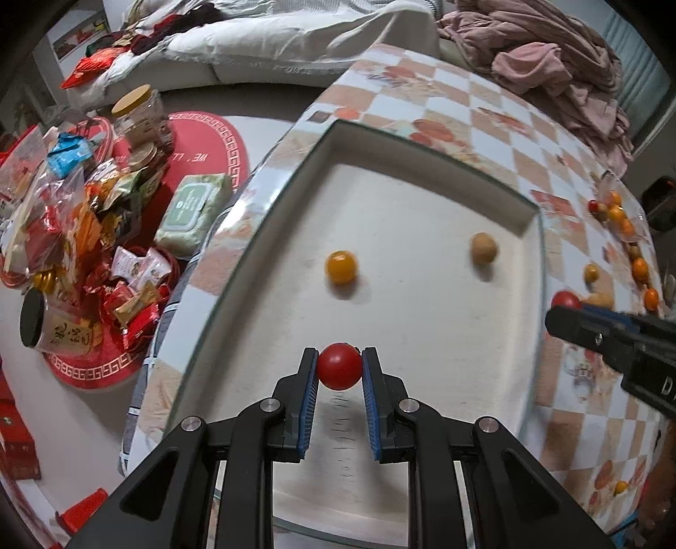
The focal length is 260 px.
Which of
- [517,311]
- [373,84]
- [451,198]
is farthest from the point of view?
[373,84]

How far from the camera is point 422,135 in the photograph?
9.75 inches

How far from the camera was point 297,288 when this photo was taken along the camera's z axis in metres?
0.18

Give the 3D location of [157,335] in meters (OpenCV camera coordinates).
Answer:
(-0.143, 0.037, 0.166)

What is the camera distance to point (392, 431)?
7.2 centimetres

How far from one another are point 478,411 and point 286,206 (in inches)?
8.06

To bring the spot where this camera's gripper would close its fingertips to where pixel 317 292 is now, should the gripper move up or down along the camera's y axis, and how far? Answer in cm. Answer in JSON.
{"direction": "up", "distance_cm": 3.2}

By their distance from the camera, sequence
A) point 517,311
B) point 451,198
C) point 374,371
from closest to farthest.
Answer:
point 374,371 < point 517,311 < point 451,198

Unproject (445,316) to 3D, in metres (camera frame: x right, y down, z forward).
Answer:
(0.076, 0.020, 0.176)

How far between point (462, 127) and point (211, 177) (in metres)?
0.40

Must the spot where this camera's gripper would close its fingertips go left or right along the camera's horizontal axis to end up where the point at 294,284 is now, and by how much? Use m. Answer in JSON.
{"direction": "left", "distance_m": 0.031}

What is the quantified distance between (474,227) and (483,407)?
0.15m

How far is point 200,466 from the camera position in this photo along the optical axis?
0.05 m

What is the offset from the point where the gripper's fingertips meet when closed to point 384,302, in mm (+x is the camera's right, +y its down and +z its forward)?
(30, -25, 46)

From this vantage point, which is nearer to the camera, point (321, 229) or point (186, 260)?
point (321, 229)

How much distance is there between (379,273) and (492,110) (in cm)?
36.9

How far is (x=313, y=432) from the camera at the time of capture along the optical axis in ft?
0.47

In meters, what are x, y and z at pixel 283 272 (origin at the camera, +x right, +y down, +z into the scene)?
(-0.040, -0.011, 0.180)

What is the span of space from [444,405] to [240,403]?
0.14 metres

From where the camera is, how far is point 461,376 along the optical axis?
16.2cm

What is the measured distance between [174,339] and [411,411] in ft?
0.56

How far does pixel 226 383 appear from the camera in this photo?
5.98 inches

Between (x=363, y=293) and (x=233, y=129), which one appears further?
(x=233, y=129)

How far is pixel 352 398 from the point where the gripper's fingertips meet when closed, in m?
0.04

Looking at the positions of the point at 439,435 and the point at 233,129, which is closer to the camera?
the point at 439,435

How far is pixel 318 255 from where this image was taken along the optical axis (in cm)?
18.6

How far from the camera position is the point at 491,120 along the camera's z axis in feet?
0.93
